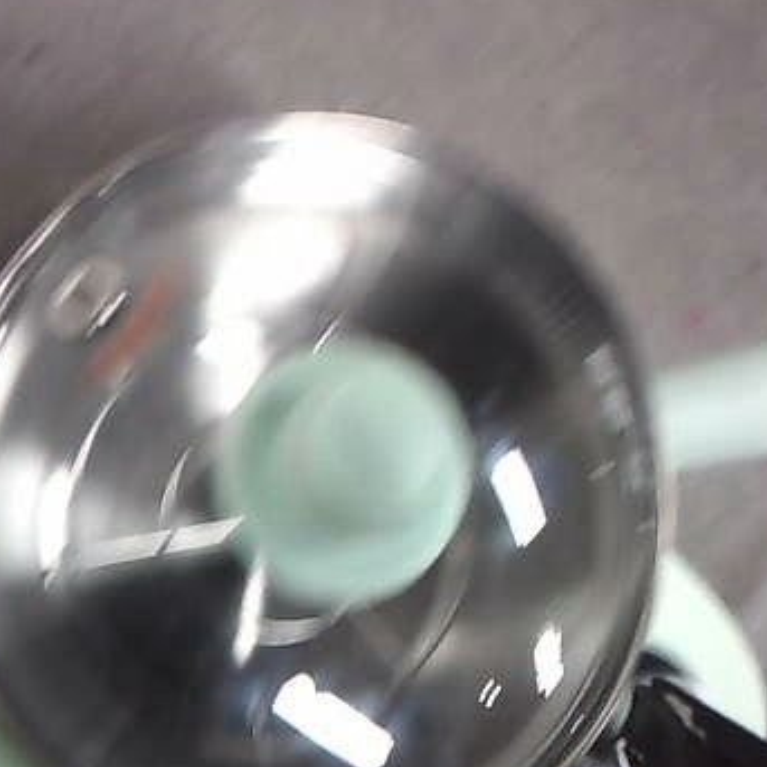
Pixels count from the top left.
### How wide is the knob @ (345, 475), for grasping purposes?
4.6 cm

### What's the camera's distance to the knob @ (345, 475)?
17.4 cm

